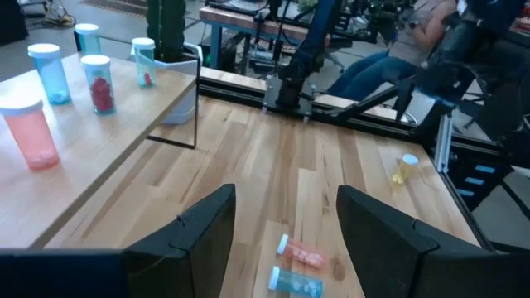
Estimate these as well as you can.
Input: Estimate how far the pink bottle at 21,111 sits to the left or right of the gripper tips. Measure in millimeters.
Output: Left: 190 mm
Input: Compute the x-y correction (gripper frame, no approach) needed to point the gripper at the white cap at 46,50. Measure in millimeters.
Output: Left: 240 mm, up: 59 mm
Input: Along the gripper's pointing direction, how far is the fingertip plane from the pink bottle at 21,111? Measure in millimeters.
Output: 95 mm
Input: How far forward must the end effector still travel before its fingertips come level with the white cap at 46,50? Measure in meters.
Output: 0.198 m
